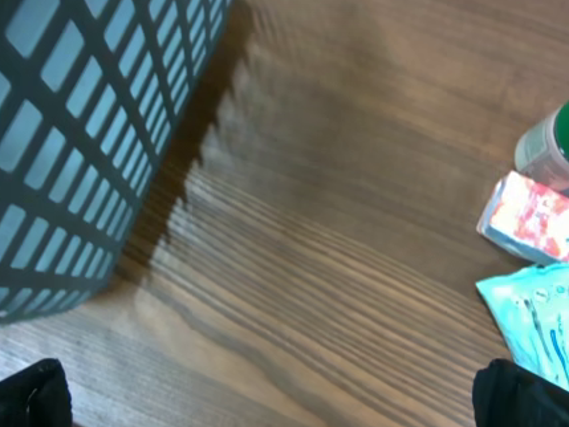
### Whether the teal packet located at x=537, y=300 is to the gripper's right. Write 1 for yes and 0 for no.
1

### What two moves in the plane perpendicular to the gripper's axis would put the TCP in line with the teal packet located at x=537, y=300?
right by 20.0 centimeters; down by 12.1 centimeters

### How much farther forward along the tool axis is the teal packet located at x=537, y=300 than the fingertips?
approximately 20.2 centimeters

